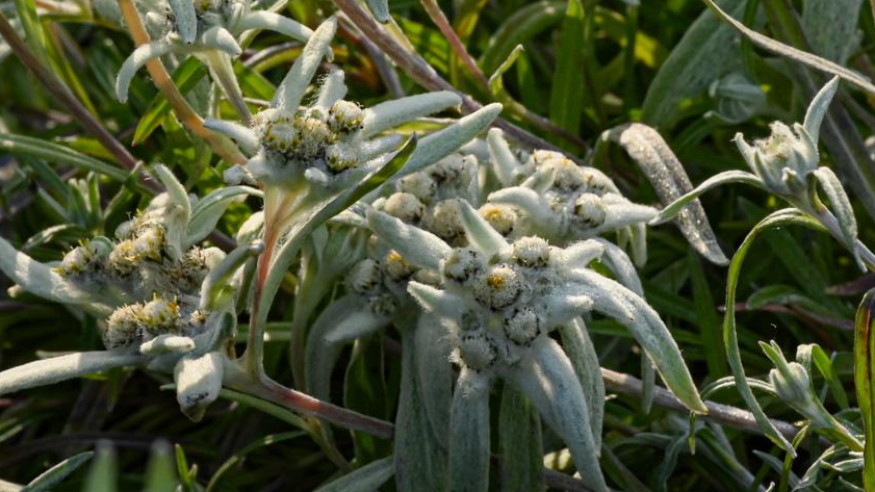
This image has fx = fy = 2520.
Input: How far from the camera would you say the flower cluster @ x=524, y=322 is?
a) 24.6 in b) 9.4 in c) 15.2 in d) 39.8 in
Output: c
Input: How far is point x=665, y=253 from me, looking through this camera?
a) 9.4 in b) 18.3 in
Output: b
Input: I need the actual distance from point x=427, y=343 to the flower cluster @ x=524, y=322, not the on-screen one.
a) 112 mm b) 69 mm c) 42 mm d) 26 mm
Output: d
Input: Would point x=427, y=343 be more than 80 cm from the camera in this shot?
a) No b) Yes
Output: a
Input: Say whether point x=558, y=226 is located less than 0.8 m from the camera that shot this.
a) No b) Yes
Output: b
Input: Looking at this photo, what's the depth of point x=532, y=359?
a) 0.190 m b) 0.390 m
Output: b
